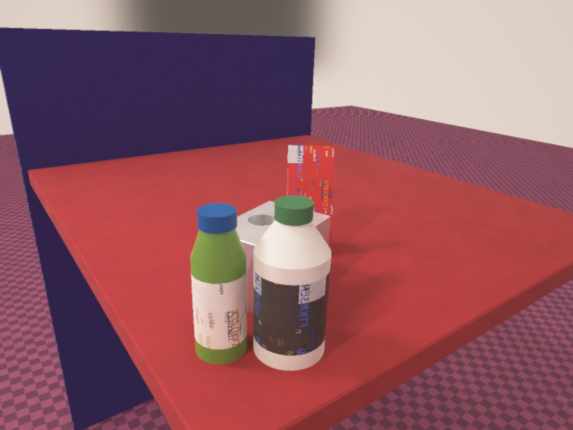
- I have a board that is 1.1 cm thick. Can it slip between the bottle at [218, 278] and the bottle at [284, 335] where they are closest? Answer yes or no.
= no
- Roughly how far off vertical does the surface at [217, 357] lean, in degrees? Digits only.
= 0
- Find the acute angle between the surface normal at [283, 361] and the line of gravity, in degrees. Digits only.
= 90
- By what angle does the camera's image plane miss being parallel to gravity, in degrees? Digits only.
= 22
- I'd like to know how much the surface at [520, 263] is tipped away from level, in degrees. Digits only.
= 0
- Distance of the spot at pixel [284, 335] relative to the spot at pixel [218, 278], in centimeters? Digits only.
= 6.9
